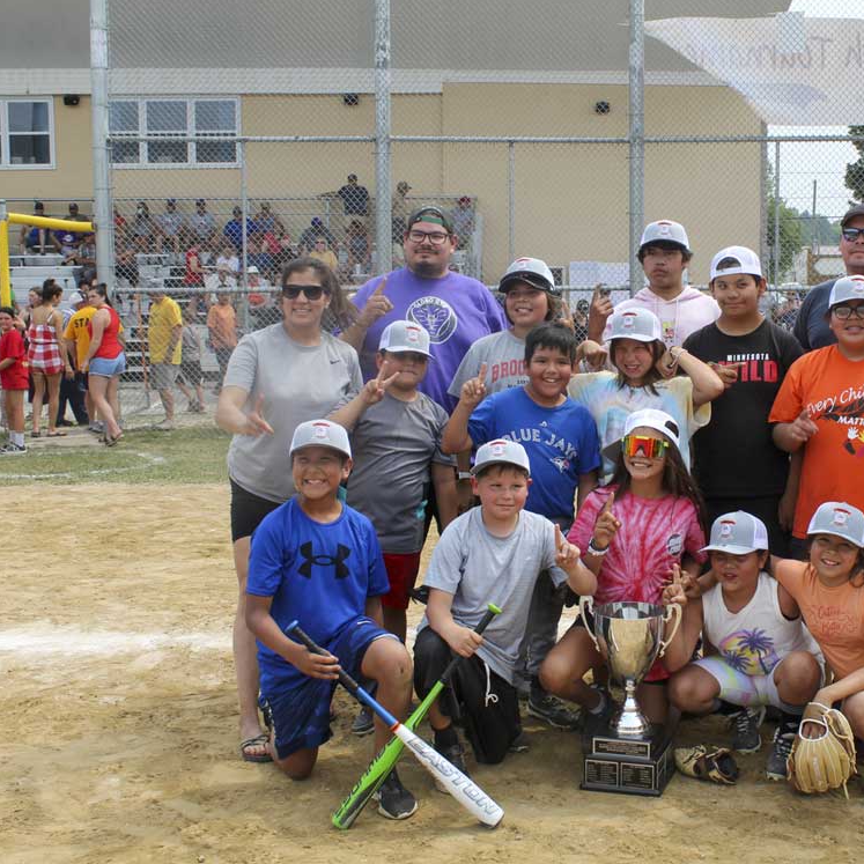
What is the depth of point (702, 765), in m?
4.273
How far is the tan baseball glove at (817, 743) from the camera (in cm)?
402.0
